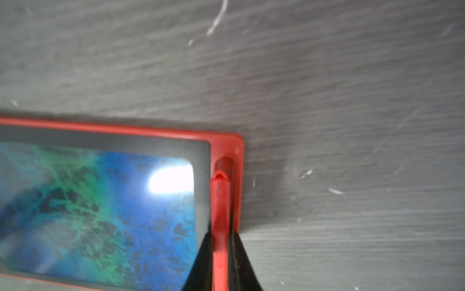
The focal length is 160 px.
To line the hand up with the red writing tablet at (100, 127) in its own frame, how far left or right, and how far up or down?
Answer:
61 millimetres left; 61 millimetres up
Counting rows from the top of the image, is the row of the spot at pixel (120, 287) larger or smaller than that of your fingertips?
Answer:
larger
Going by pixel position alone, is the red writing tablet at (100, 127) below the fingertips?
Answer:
no
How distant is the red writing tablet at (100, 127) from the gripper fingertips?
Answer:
86 millimetres
